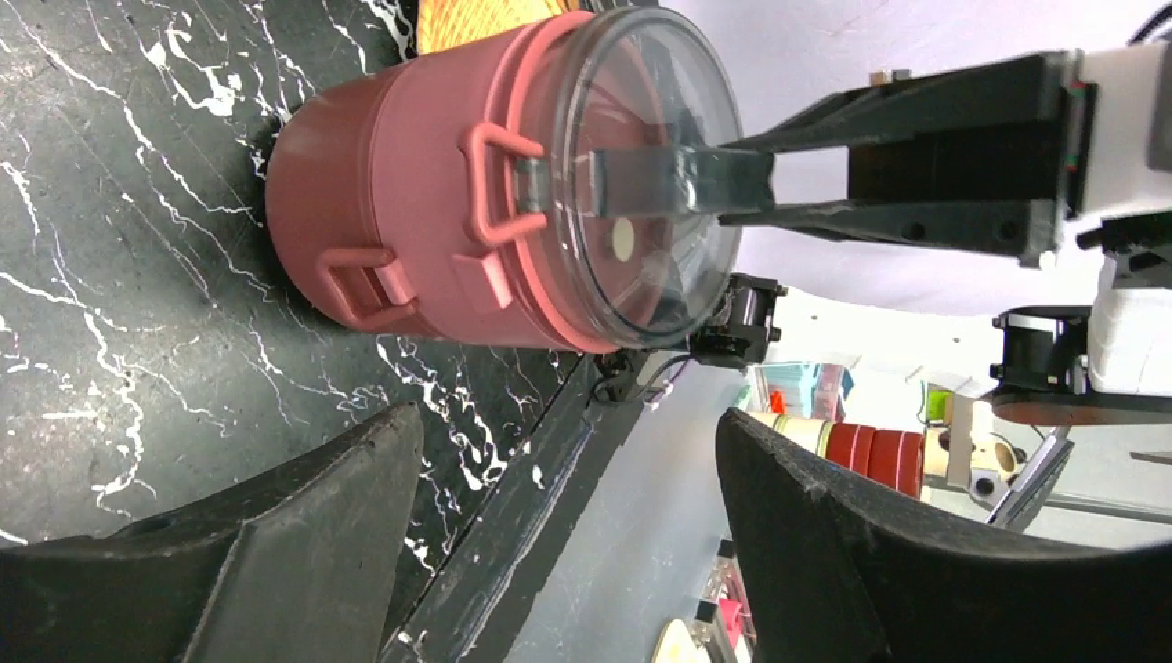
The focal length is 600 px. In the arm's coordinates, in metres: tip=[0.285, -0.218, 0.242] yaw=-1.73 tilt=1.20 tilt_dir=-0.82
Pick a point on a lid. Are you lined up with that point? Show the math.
Lid: at (644, 95)
Where the gripper would land if lowered straight down: (155, 362)
Error right in the image ≈ 0.100 m
Error up in the image ≈ 0.111 m
Image right, in the arm's axes = (cos(yaw), sin(yaw)) = (cos(-1.73), sin(-1.73)) = (-0.159, -0.987)
Image up, in the arm's axes = (-sin(yaw), cos(yaw)) = (0.987, -0.159)
Move = error right · image right + error up · image up = 0.100 · (-0.159, -0.987) + 0.111 · (0.987, -0.159) = (0.094, -0.116) m
Target = tip + move = (0.285, -0.218) + (0.094, -0.116) = (0.379, -0.334) m
Distance to move = √(0.094² + (-0.116)²) = 0.149 m
Lined up (within 0.02 m)? 0.149 ≥ 0.02, so no
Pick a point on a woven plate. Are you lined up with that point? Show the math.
Woven plate: at (445, 28)
Where the gripper would land if lowered straight down: (155, 362)
Error right in the image ≈ 0.164 m
Error up in the image ≈ 0.207 m
Image right, in the arm's axes = (cos(yaw), sin(yaw)) = (cos(-1.73), sin(-1.73)) = (-0.159, -0.987)
Image up, in the arm's axes = (-sin(yaw), cos(yaw)) = (0.987, -0.159)
Move = error right · image right + error up · image up = 0.164 · (-0.159, -0.987) + 0.207 · (0.987, -0.159) = (0.178, -0.195) m
Target = tip + move = (0.285, -0.218) + (0.178, -0.195) = (0.463, -0.413) m
Distance to move = √(0.178² + (-0.195)²) = 0.264 m
Lined up (within 0.02 m)? 0.264 ≥ 0.02, so no
